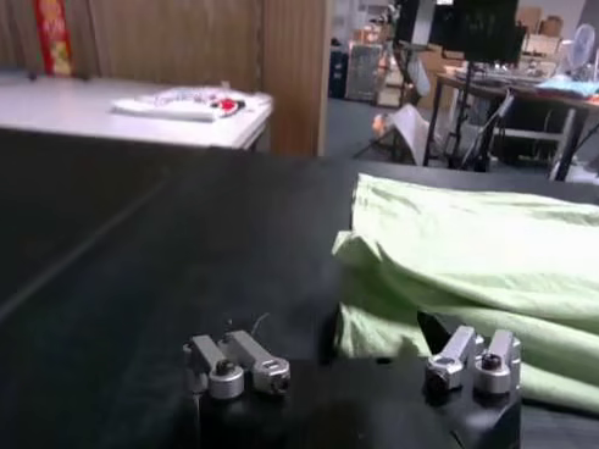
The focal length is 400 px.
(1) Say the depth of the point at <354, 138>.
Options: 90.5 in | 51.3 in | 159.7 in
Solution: 159.7 in
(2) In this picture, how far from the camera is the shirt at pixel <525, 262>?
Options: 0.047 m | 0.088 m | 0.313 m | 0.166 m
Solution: 0.313 m
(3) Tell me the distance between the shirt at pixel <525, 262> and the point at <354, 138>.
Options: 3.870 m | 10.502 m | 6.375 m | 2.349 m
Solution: 3.870 m
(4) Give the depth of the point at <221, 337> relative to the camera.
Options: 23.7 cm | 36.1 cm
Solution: 23.7 cm
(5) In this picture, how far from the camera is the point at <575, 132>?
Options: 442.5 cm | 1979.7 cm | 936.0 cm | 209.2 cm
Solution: 209.2 cm
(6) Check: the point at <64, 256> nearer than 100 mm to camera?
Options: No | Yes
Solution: No
